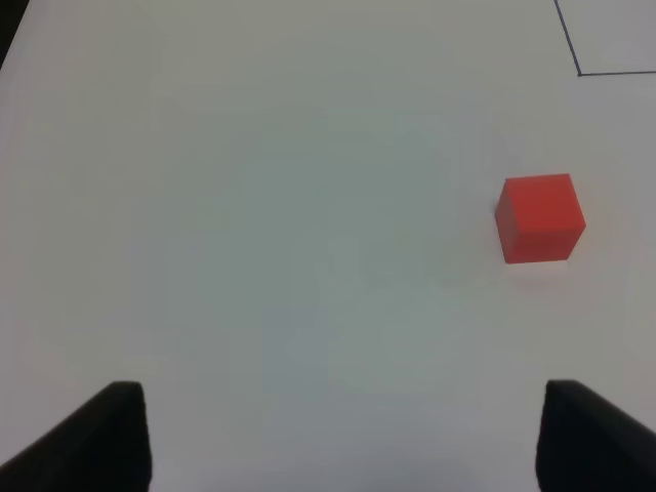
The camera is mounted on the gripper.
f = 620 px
From where the camera stands, is pixel (509, 439) or pixel (439, 40) closer? Answer in JSON.
Answer:
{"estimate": "pixel (509, 439)"}
How far does pixel (241, 41) lie from the point of view of this shot in mm? Answer in JSON.
Answer:
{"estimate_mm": 534}
Estimate the distance from the camera to pixel (144, 335). In mm, please. Answer in JSON.
Answer:
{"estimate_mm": 375}
Can you tell how far pixel (283, 65) is from the camera in mm? Answer in JSON.
Answer:
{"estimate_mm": 513}
Would pixel (260, 370) be farther from the viewpoint than pixel (77, 32)? Answer in JSON.
Answer:
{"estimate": false}
Give the 3D distance separating pixel (144, 335) and pixel (283, 65). In mm, please. Answer in JSON.
Answer:
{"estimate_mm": 255}
